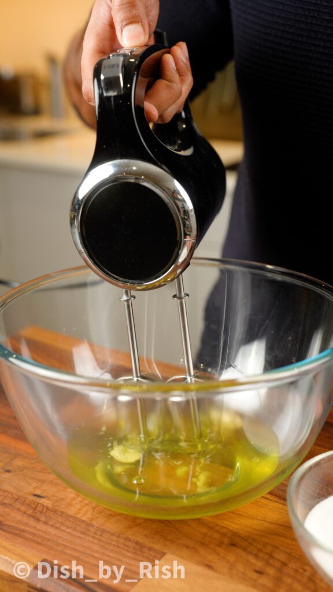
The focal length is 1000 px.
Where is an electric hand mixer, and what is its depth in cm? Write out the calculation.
Pixel: (144, 193)
Opposite edges: (133, 51), (141, 433)
Apparent span = sqrt((141 - 133)^2 + (433 - 51)^2) = 382 px
True span ≈ 28.0 cm
Distance from the camera = focal length * true span / apparent span = 1000 * 28.0 / 382 = 73.3 cm
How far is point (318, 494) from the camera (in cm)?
71.0
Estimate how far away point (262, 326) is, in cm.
92.3
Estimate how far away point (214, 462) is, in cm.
76.5
